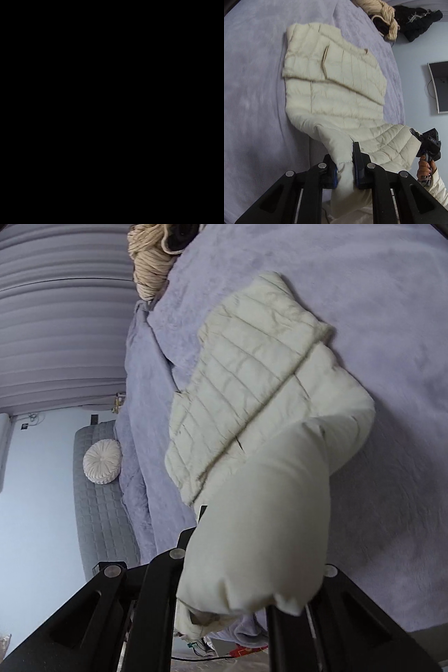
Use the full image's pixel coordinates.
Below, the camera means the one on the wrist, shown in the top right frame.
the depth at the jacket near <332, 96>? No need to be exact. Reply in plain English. The distance from the camera to the jacket near <332, 96> is 27 cm.
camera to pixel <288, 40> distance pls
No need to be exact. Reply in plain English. Relative to the camera, pixel <288, 40> sits at a depth of 19 cm.
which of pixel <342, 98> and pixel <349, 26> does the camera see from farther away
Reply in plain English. Of pixel <342, 98> and pixel <349, 26>, the more distant from the viewpoint is pixel <349, 26>.
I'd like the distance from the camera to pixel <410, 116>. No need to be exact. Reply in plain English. The depth of pixel <410, 116> is 124 cm.
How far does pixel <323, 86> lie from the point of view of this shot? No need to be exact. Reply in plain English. Measured from the camera, pixel <323, 86> is 26 cm away.
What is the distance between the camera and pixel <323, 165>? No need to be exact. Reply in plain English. Looking through the camera, pixel <323, 165> is about 8 cm away.
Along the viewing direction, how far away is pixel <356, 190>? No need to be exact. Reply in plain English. In camera coordinates, pixel <356, 190> has a depth of 7 cm.
